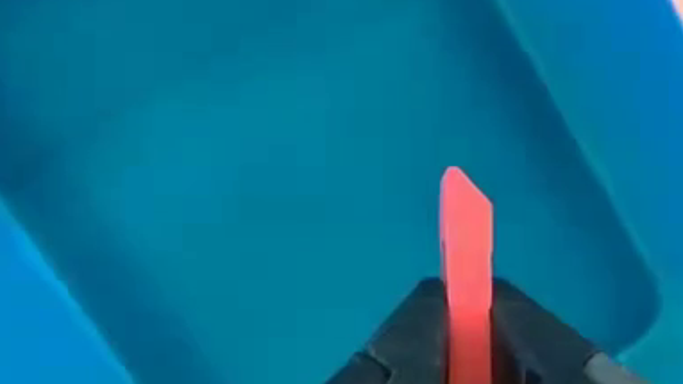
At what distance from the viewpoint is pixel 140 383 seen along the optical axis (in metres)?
0.192

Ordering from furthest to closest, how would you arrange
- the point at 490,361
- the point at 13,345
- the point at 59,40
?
1. the point at 59,40
2. the point at 13,345
3. the point at 490,361

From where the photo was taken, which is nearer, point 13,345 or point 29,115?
point 13,345

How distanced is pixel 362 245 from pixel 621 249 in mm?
92

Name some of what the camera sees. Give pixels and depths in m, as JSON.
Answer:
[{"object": "flat red eraser", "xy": [463, 309], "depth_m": 0.090}]

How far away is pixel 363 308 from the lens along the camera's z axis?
19.3cm

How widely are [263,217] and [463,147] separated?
2.74 inches

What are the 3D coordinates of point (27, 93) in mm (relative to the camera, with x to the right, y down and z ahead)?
(-93, -29, 187)

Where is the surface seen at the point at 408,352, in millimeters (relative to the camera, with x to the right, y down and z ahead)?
(9, 20, 72)

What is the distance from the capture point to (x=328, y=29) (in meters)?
0.189

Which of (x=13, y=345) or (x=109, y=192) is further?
(x=109, y=192)

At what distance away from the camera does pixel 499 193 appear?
19.3 cm

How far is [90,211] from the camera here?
7.46 inches

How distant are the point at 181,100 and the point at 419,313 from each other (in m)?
0.128

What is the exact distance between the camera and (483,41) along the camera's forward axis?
0.623ft

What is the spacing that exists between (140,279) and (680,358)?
17.9cm

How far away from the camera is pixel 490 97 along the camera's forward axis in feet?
0.626

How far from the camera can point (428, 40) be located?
0.190 meters
